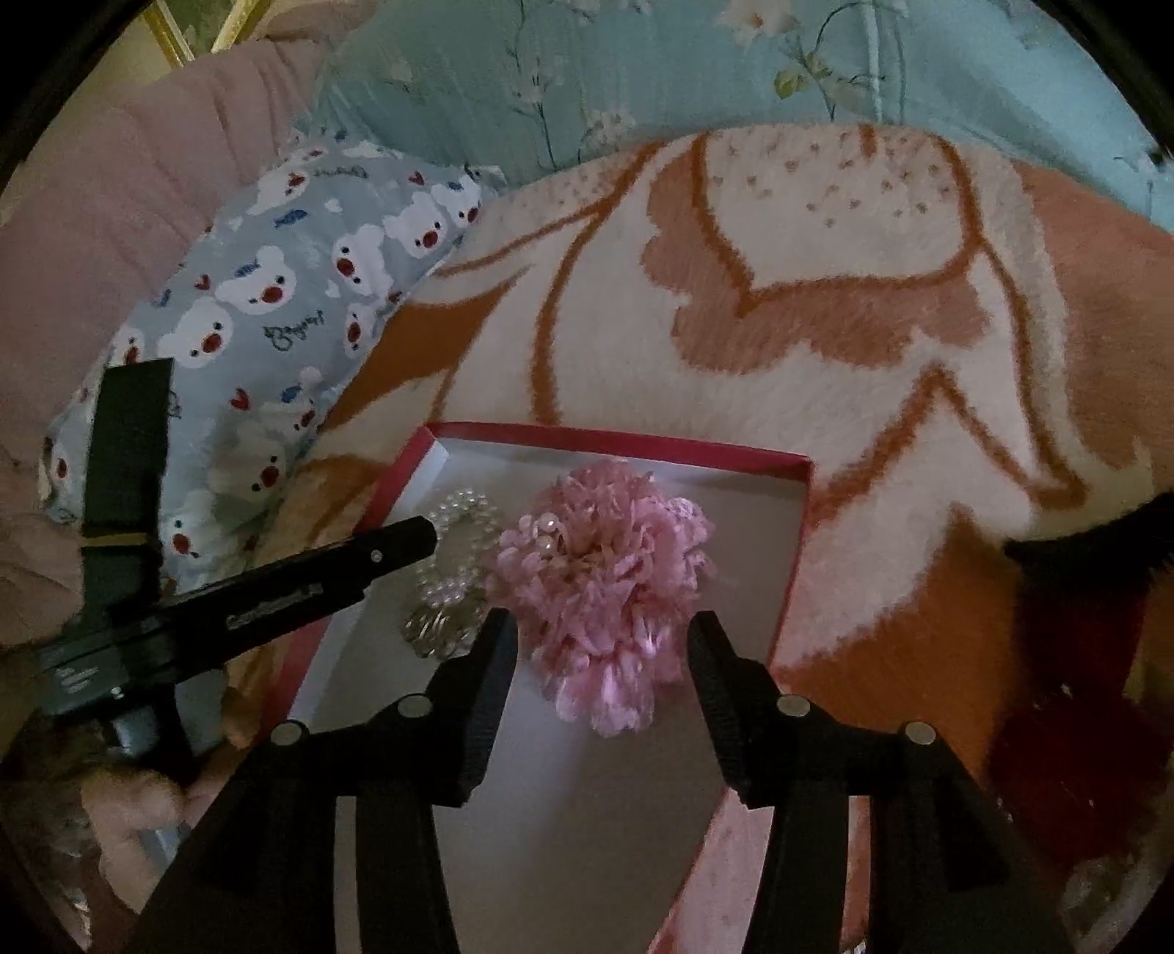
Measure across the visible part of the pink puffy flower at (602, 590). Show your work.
Actual span ≈ 7.2 cm
Edge pixels: (541, 676), (669, 498)
Span in pixels = √((669 − 541)² + (676 − 498)²) = 219 px
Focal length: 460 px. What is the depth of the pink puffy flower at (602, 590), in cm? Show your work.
Distance from the camera = focal length × actual span / span in pixels = 460 × 7.2 / 219 = 15.1 cm
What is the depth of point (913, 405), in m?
0.17
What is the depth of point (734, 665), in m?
0.09
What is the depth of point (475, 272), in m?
0.37
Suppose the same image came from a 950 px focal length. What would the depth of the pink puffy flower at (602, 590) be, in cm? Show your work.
Distance from the camera = focal length × actual span / span in pixels = 950 × 7.2 / 219 = 31.2 cm
